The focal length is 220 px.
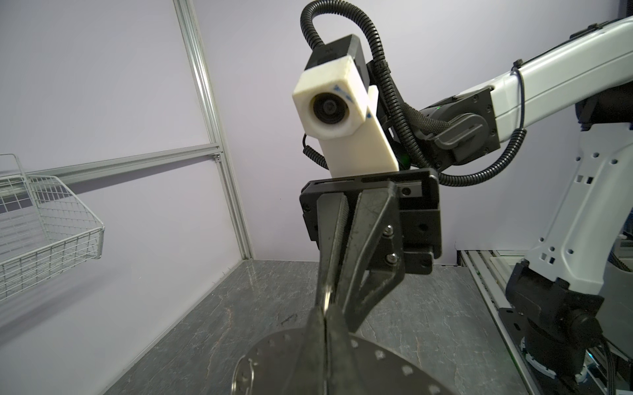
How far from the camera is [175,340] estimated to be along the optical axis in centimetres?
51.0

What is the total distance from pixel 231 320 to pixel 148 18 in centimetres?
74.8

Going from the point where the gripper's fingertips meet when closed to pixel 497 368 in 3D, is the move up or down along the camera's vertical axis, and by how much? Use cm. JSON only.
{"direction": "down", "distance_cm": 20.5}

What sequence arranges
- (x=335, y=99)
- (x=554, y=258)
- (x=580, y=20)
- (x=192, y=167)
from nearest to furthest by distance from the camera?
(x=335, y=99)
(x=554, y=258)
(x=580, y=20)
(x=192, y=167)

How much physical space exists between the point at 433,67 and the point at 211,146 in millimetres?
672

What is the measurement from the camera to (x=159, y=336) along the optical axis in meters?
0.535

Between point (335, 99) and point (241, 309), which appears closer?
point (335, 99)

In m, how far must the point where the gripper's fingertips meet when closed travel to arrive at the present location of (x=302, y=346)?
0.024

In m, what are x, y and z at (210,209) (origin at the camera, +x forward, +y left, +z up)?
(0.738, 0.364, -0.047)

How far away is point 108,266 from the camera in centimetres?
47.4

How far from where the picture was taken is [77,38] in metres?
0.439

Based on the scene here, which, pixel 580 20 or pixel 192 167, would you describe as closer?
pixel 580 20

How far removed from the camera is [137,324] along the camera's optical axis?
51.4 centimetres

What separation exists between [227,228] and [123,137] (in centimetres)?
40.0

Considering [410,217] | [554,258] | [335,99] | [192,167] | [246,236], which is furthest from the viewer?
[246,236]

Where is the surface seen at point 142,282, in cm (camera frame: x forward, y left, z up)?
(53.2, 42.7, -19.8)

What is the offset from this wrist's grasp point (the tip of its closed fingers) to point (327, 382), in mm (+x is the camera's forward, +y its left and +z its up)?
(-32, -3, 2)

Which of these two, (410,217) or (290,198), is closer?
(410,217)

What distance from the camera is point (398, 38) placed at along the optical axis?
0.548 meters

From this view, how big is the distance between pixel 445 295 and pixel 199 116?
2.726 ft

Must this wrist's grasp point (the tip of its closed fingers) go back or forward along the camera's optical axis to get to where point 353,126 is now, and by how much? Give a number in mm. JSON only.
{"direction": "forward", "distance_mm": 37}

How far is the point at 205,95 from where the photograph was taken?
2.345 ft

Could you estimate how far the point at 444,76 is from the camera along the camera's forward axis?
0.546 m

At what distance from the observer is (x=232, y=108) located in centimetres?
72.7

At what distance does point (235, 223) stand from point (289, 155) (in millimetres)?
329

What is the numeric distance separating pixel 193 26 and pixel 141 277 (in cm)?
67.9

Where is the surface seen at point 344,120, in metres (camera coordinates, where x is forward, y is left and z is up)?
(0.129, -0.014, 0.040)
